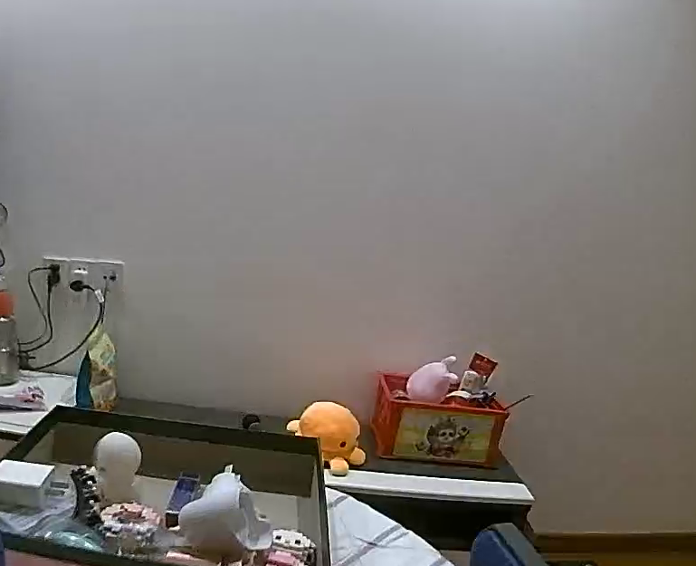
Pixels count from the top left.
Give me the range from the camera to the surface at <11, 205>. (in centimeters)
~138.0 centimeters
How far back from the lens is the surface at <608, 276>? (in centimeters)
~159.1 centimeters
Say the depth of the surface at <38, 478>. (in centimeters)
~36.7 centimeters
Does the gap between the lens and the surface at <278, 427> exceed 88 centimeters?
Yes
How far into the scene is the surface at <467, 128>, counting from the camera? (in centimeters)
~149.1 centimeters
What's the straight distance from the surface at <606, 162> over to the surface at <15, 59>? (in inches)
~68.8 inches
